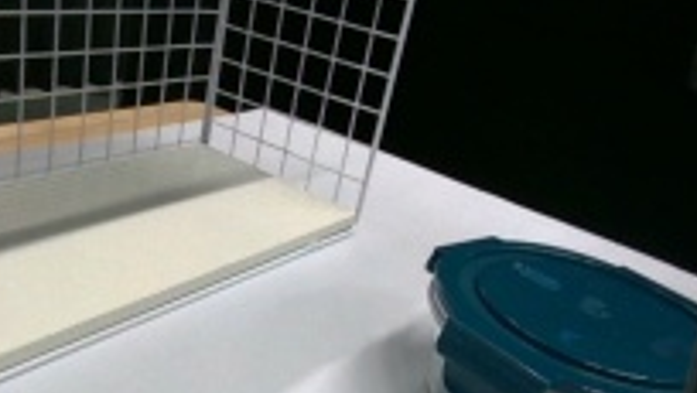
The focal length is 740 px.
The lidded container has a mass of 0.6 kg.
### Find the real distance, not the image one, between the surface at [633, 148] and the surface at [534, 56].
155 mm

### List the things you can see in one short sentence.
There is a wire grid rack with a cream-coloured board at its base, and a container with a blue lid, on a white surface.

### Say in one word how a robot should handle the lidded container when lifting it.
Carefully

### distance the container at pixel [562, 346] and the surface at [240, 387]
144 mm

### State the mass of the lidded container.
0.6 kg

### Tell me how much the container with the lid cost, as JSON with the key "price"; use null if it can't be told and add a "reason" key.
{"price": null, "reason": "The price can't be told from the photo."}

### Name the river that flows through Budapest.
The Danube

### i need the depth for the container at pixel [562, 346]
309 mm

